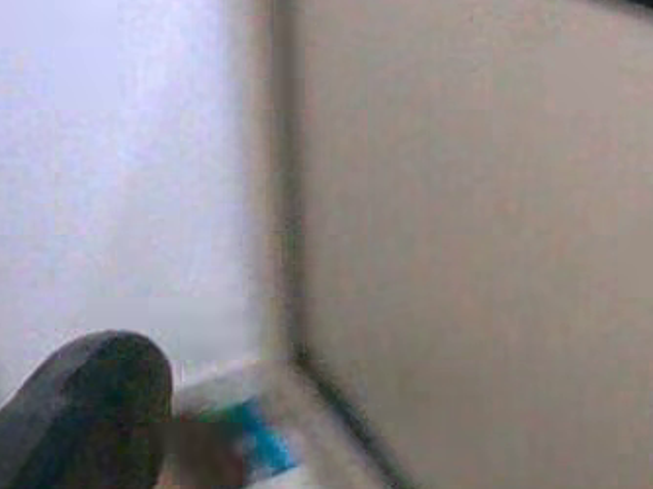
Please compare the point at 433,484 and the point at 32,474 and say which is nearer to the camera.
The point at 32,474.

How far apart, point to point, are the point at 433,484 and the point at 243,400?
361 millimetres.

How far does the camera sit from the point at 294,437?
1052 millimetres.

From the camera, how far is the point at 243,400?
1110 millimetres.

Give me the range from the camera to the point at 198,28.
889 millimetres.

